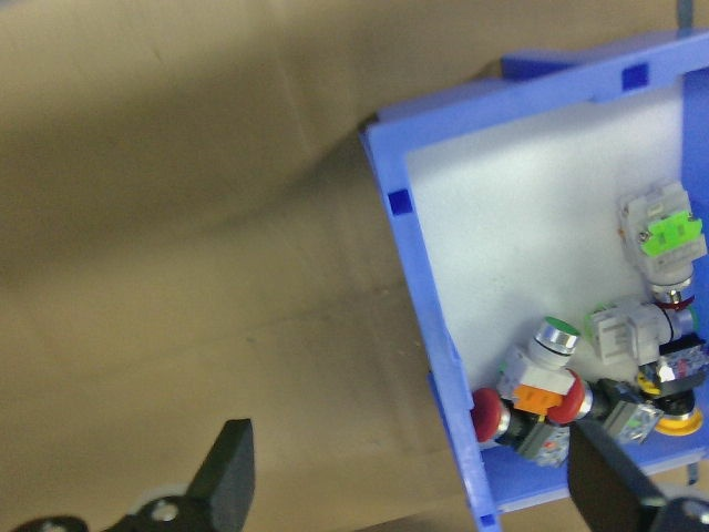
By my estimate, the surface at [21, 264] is 35 cm from the camera.
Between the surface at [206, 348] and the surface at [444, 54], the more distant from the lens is the surface at [206, 348].
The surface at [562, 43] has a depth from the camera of 32 cm.
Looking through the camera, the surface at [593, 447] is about 12 cm away.
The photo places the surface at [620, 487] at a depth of 11 cm.
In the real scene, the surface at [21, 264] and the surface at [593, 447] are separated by 37 cm, point to point.
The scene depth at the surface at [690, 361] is 37 cm.
